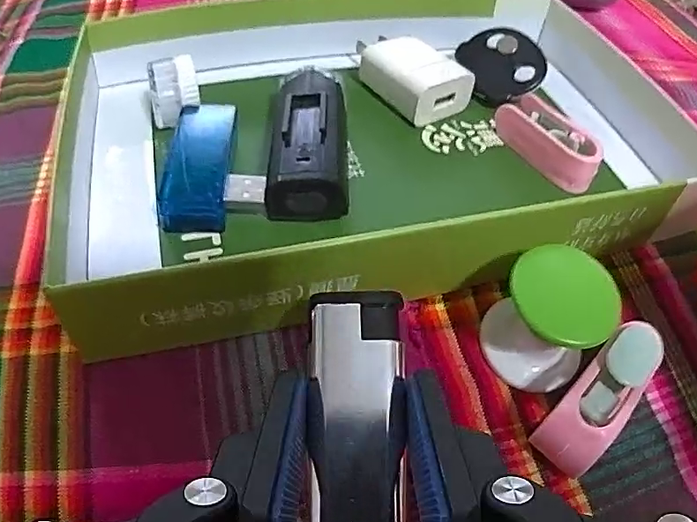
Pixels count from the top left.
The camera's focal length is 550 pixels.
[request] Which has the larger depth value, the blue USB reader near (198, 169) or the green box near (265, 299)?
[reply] The blue USB reader.
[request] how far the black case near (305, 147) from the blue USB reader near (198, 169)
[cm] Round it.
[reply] 4 centimetres.
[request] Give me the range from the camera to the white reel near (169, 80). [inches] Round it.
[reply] 7 inches.
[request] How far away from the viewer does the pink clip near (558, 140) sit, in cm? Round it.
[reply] 21 centimetres.
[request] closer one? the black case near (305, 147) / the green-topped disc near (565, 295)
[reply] The green-topped disc.
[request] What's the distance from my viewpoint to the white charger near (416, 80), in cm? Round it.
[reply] 21 centimetres.
